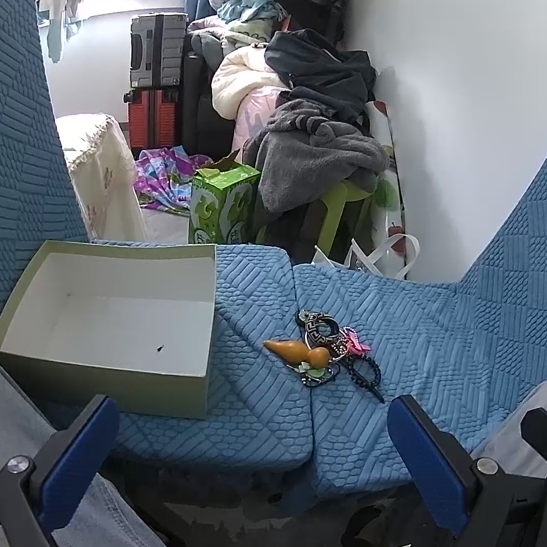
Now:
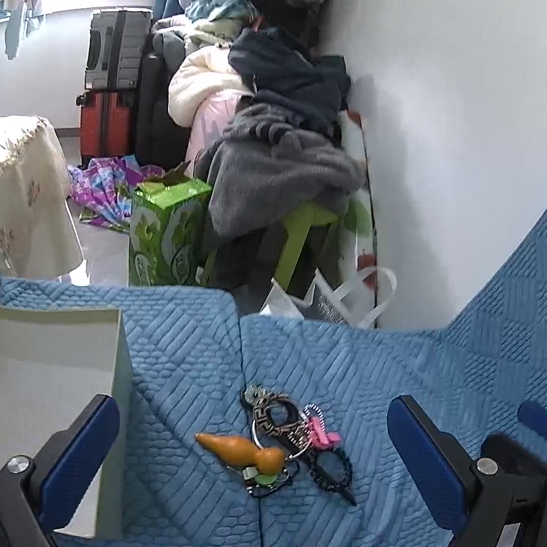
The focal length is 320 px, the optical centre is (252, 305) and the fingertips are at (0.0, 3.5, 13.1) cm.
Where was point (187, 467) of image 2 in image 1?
[258, 365]
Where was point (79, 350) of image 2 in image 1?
[176, 281]
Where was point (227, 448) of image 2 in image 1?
[287, 349]
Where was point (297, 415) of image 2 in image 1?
[338, 330]
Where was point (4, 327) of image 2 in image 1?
[114, 265]
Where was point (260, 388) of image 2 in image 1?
[310, 312]
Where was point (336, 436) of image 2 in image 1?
[367, 347]
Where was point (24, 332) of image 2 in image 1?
[132, 268]
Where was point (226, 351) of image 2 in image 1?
[284, 287]
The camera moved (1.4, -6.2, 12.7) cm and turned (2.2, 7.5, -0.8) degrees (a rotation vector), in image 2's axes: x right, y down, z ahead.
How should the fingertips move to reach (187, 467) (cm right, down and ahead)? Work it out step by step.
Same point in image 1: (258, 365)
Lens distortion: too large to triangulate
Depth by eye ≈ 26.9 cm
Right of the camera ≈ -6.1 cm
Down from the camera ≈ 15.3 cm
Offset = (right, down, depth) − fingertips = (-6.1, 15.3, 26.9) − (0.0, 3.5, 13.1) = (-6.1, 11.8, 13.8) cm
Between the fingers? no
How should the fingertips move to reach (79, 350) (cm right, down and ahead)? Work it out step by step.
Same point in image 1: (176, 281)
Lens distortion: too large to triangulate
Depth by eye ≈ 27.4 cm
Right of the camera ≈ -16.7 cm
Down from the camera ≈ 4.3 cm
Offset = (right, down, depth) − fingertips = (-16.7, 4.3, 27.4) − (0.0, 3.5, 13.1) = (-16.7, 0.8, 14.3) cm
Between the fingers? no
